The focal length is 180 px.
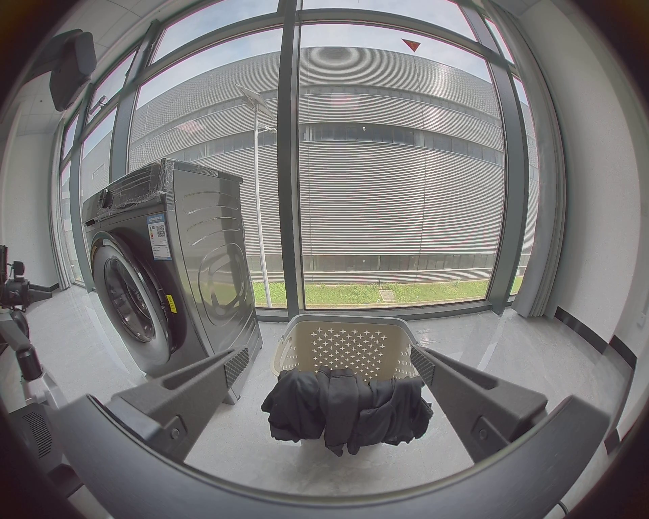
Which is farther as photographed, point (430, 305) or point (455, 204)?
point (430, 305)

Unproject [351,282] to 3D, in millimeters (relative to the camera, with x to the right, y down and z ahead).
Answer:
(161, 145, 1067)

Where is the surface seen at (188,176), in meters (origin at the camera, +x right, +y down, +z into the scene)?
(-0.351, -0.213, 0.356)

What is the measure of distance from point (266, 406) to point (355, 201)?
942 millimetres

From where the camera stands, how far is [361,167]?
0.86m

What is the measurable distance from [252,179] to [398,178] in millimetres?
810

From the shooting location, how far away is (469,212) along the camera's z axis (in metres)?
0.91

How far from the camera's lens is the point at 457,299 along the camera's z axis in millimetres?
1095

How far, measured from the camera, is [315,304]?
1119 mm

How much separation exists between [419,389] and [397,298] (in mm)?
857

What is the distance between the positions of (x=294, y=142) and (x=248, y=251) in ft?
2.18

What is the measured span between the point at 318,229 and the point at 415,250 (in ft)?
1.96

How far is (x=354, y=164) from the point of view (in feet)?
2.82

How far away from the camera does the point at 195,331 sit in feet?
1.28

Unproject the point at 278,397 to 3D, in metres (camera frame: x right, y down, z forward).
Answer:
(-0.097, 0.287, 0.300)

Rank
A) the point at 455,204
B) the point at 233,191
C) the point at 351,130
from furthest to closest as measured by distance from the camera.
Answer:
the point at 455,204, the point at 351,130, the point at 233,191

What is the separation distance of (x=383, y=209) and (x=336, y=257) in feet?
1.26

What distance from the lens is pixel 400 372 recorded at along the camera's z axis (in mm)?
477

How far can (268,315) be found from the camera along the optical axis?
3.526 ft

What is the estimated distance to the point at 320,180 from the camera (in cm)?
89.1

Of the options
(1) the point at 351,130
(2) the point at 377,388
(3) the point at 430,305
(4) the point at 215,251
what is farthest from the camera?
(3) the point at 430,305

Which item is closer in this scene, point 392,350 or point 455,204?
point 392,350
